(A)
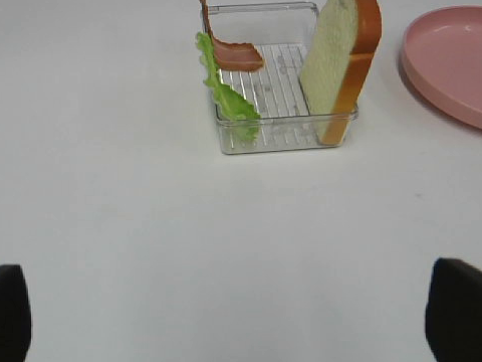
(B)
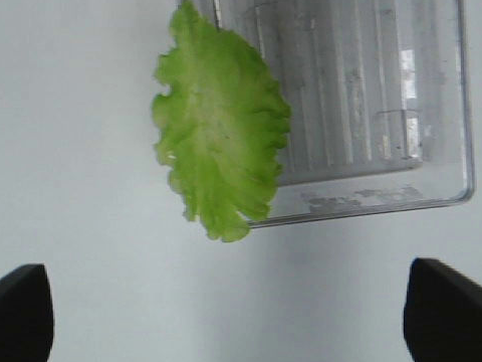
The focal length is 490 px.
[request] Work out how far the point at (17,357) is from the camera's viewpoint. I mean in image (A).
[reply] 11.3 centimeters.
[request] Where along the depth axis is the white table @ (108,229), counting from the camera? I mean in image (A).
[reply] 42.3 centimeters.
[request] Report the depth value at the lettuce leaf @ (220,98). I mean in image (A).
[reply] 47.0 centimeters.
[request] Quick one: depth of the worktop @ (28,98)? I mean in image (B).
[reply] 28.9 centimeters.
